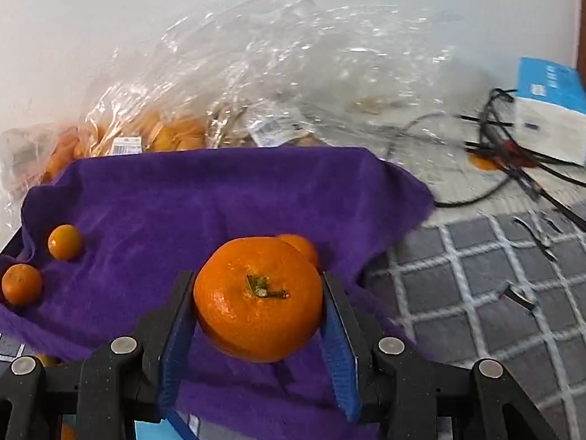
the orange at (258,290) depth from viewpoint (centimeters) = 9
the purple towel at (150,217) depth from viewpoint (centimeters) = 31
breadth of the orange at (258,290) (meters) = 0.04
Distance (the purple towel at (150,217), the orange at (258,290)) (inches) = 9
